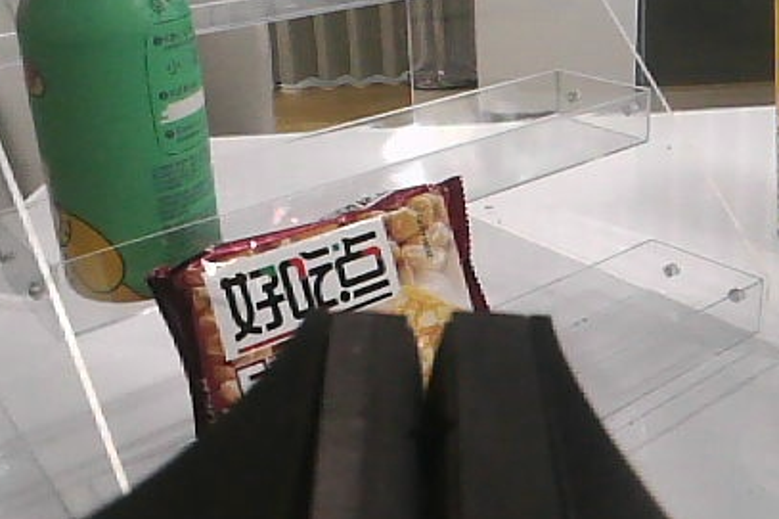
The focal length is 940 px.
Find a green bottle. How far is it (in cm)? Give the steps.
Position in the image: (110, 73)
Edges: (17, 38), (191, 9)
Size in the image = √((191 − 17)² + (38 − 9)²) = 176 px
True size ≈ 6.4 cm
Distance = focal length × true size ÷ size in the image = 940 × 6.4 ÷ 176 = 34.2 cm
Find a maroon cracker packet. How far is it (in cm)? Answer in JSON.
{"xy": [330, 295], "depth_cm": 37.0}
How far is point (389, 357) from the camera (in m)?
0.10
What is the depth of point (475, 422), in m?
0.09
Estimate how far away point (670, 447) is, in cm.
43.2
